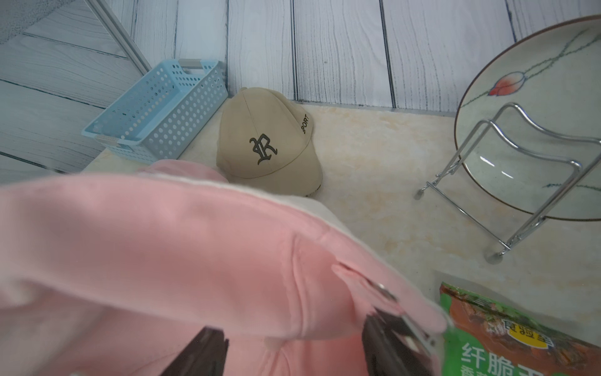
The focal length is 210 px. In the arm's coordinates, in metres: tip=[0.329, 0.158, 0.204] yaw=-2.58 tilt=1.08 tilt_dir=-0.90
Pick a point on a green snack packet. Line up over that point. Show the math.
Green snack packet: pixel (497, 342)
Spot straight below the gripper: (328, 342)
Error right in the image ≈ 0.155 m
Error up in the image ≈ -0.003 m
Image right, in the arm's axes = (cos(yaw), sin(yaw)) = (cos(-2.58), sin(-2.58)) = (-0.846, -0.533)
Image up, in the arm's axes = (-sin(yaw), cos(yaw)) = (0.533, -0.846)
Move = error right · image right + error up · image up = 0.155 · (-0.846, -0.533) + (-0.003) · (0.533, -0.846) = (-0.133, -0.080) m
Goal = tip + move = (0.329, 0.158) + (-0.133, -0.080) = (0.196, 0.078) m
Distance to move = √((-0.133)² + (-0.080)²) = 0.155 m
Already lined up (within 0.02 m)? 0.155 ≥ 0.02, so no
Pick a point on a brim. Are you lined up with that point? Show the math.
Brim: pixel (297, 179)
Spot straight below the gripper: (328, 342)
Error right in the image ≈ -0.032 m
Error up in the image ≈ 0.209 m
Image right, in the arm's axes = (cos(yaw), sin(yaw)) = (cos(-2.58), sin(-2.58)) = (-0.846, -0.533)
Image up, in the arm's axes = (-sin(yaw), cos(yaw)) = (0.533, -0.846)
Move = error right · image right + error up · image up = -0.032 · (-0.846, -0.533) + 0.209 · (0.533, -0.846) = (0.138, -0.160) m
Goal = tip + move = (0.329, 0.158) + (0.138, -0.160) = (0.467, -0.002) m
Distance to move = √(0.138² + (-0.160)²) = 0.211 m
Lined up (within 0.02 m)? 0.211 ≥ 0.02, so no
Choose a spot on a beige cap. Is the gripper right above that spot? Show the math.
Beige cap: pixel (266, 152)
Spot straight below the gripper: (328, 342)
Error right in the image ≈ -0.078 m
Error up in the image ≈ 0.245 m
Image right, in the arm's axes = (cos(yaw), sin(yaw)) = (cos(-2.58), sin(-2.58)) = (-0.846, -0.533)
Image up, in the arm's axes = (-sin(yaw), cos(yaw)) = (0.533, -0.846)
Move = error right · image right + error up · image up = -0.078 · (-0.846, -0.533) + 0.245 · (0.533, -0.846) = (0.197, -0.166) m
Goal = tip + move = (0.329, 0.158) + (0.197, -0.166) = (0.526, -0.008) m
Distance to move = √(0.197² + (-0.166)²) = 0.258 m
Lined up (within 0.02 m)? 0.258 ≥ 0.02, so no
